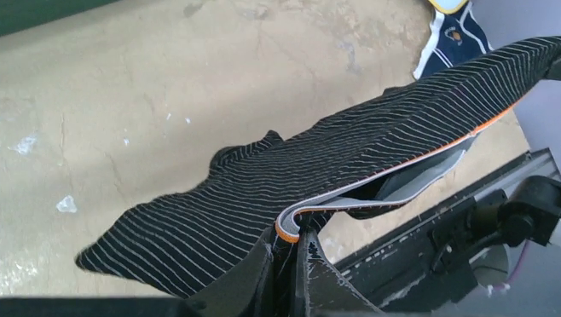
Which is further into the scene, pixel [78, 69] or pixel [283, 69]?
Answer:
Pixel [283, 69].
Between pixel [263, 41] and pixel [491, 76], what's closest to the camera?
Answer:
Pixel [491, 76].
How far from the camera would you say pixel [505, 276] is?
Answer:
563 mm.
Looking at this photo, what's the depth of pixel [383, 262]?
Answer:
488 mm.
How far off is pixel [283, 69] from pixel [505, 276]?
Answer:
487 mm.
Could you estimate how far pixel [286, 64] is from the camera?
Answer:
520 mm.
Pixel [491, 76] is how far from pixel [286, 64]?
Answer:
315 mm.
